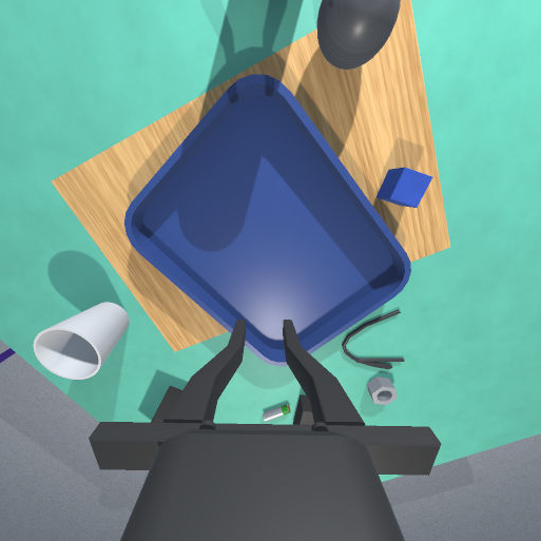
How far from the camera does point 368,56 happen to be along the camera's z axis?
0.635 ft

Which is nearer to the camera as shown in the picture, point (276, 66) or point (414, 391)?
point (276, 66)

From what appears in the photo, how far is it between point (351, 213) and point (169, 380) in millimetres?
398

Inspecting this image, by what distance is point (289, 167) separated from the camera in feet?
0.848

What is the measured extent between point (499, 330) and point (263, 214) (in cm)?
41.0

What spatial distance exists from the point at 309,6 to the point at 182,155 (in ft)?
0.623

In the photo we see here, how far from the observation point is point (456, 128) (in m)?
0.253

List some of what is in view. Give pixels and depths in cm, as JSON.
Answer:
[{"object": "cube", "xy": [404, 187], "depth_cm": 24.2}, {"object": "nut", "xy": [379, 386], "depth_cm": 37.2}, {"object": "ball", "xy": [358, 16], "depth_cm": 16.7}, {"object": "battery", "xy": [276, 412], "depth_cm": 39.7}, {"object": "tray", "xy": [267, 225], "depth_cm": 28.3}, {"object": "cup", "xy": [75, 349], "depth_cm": 29.2}]

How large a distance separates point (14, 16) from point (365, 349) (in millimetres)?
584

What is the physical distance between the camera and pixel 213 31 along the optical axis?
213mm

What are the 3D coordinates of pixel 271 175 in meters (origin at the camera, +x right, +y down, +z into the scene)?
(-0.001, -0.116, 0.261)

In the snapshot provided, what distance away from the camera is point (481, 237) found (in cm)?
30.2

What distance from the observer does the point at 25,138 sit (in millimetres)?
239

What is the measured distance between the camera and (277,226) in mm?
284

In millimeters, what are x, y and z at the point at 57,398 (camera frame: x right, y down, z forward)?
(-1258, 742, 1243)

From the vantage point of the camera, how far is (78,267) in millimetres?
298

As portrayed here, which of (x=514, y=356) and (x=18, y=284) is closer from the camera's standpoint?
(x=18, y=284)

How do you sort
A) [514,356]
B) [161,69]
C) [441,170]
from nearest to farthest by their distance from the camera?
[161,69] → [441,170] → [514,356]
